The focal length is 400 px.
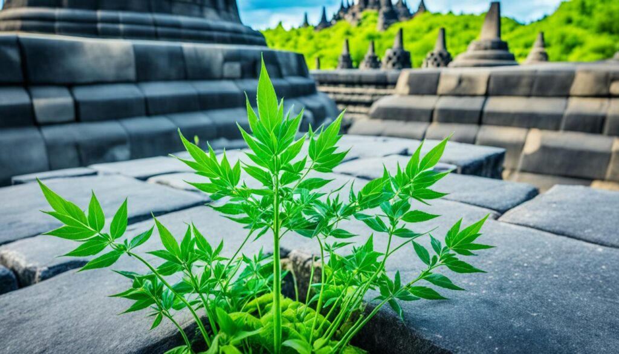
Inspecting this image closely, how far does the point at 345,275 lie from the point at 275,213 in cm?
20

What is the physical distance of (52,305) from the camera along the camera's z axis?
867 mm

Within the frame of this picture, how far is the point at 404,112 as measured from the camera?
3732mm

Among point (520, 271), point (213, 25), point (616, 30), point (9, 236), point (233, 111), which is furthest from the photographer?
point (616, 30)

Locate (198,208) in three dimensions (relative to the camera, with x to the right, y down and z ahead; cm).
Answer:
(-42, 12, 153)

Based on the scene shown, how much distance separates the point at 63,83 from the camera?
109 inches

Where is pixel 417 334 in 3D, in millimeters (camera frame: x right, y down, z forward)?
(189, 276, 705)

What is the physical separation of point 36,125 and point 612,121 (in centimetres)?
376

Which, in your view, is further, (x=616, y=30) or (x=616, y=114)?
(x=616, y=30)

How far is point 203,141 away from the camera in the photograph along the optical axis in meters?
3.30

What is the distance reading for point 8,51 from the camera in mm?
2514

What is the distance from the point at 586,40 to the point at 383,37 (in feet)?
38.8

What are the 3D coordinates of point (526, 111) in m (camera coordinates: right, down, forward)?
(1.66, -0.50, 3.08)

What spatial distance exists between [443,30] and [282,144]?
9.75m

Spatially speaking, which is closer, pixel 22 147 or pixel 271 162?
pixel 271 162

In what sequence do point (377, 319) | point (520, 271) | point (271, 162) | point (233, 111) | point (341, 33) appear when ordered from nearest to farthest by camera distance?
point (271, 162) → point (377, 319) → point (520, 271) → point (233, 111) → point (341, 33)

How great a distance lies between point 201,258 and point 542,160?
9.68ft

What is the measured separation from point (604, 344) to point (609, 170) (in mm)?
2409

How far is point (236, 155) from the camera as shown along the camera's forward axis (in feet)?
8.33

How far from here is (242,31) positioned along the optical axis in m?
5.25

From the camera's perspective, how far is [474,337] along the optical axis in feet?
2.27

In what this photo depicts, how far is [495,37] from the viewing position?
5574 mm

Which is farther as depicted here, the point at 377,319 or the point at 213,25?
the point at 213,25
